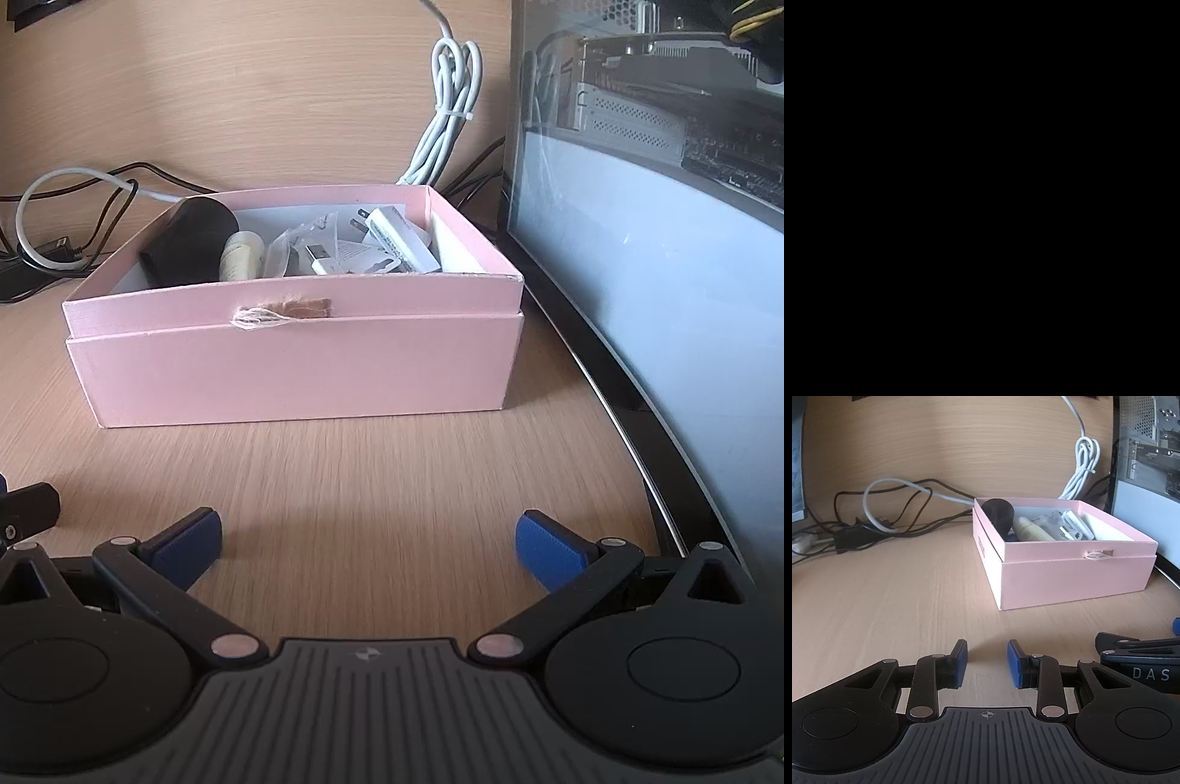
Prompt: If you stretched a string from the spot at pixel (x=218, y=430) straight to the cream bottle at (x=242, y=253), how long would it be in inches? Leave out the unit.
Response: 4.2

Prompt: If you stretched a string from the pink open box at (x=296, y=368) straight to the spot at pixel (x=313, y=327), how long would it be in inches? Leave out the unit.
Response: 0.8

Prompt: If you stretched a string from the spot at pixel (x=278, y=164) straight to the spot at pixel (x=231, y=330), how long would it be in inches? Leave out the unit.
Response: 11.0

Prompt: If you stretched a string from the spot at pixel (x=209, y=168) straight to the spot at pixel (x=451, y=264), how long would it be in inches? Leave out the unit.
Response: 10.3

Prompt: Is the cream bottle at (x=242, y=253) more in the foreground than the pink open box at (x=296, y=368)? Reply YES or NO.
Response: NO

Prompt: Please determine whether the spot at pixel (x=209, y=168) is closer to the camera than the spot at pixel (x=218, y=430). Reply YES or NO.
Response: NO

